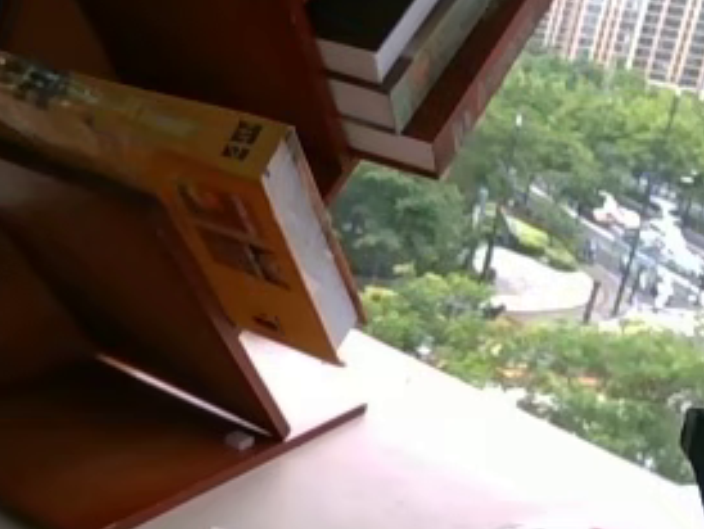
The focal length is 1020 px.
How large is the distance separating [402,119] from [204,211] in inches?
3.84

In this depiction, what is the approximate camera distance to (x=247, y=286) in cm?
46.2

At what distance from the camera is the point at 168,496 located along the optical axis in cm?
50.6

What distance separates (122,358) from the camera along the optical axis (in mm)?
639

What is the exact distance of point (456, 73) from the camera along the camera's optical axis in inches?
18.43

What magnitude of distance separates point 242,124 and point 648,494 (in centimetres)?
35.1

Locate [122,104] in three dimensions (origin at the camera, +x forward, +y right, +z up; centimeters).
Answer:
(40.4, -9.2, 6.4)

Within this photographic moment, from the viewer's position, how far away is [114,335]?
60.4cm

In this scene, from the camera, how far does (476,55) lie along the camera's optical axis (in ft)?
1.54

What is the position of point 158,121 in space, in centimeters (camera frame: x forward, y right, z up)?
(39.8, -7.7, 5.6)

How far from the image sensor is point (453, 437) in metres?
0.67

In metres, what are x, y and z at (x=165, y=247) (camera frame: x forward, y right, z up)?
(0.450, -0.084, 0.007)

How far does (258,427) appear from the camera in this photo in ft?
1.98

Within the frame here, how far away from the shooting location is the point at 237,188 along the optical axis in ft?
1.29

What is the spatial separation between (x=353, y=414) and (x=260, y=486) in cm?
13.3
